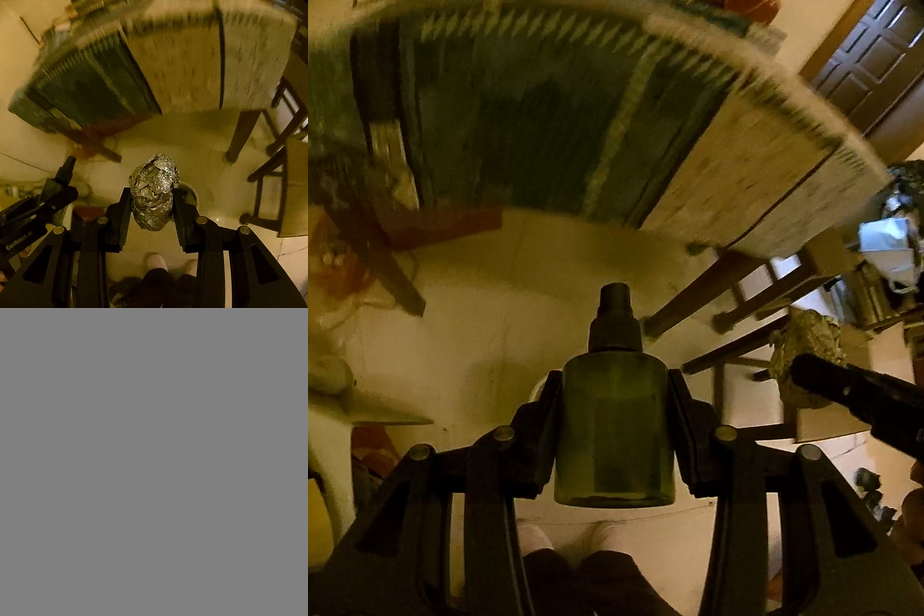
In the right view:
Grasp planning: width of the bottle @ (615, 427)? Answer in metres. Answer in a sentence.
From the image, the width of the bottle @ (615, 427) is estimated at 0.036 metres.
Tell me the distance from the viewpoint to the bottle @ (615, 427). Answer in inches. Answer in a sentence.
The distance between the lens and the bottle @ (615, 427) is 3.2 inches.
